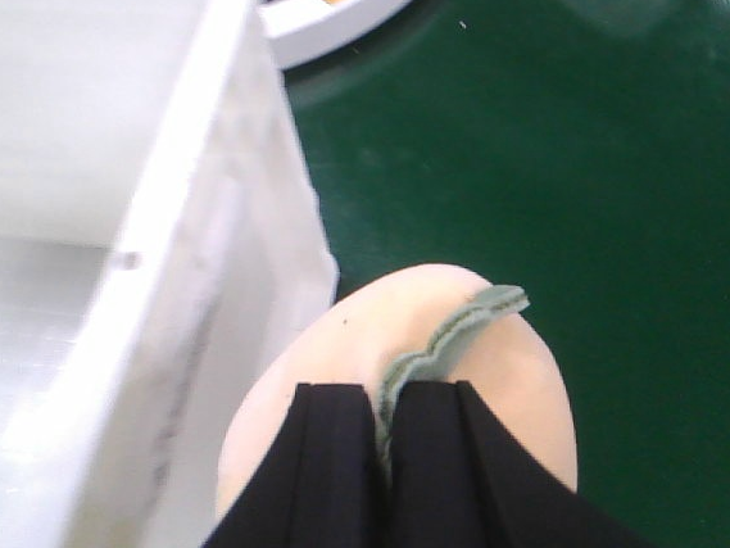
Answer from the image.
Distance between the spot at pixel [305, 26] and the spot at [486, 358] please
44.1 cm
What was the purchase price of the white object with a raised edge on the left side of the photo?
The photo does not show its price.
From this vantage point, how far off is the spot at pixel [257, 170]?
26.3 cm
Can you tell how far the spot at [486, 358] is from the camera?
13.0 cm
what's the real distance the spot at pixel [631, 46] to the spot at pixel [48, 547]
53.7 cm
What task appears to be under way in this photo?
Gripping a thin grey-green item.
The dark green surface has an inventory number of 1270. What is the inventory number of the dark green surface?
It is 1270.
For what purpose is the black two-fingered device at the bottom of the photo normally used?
It is normally used to grasp and hold objects.
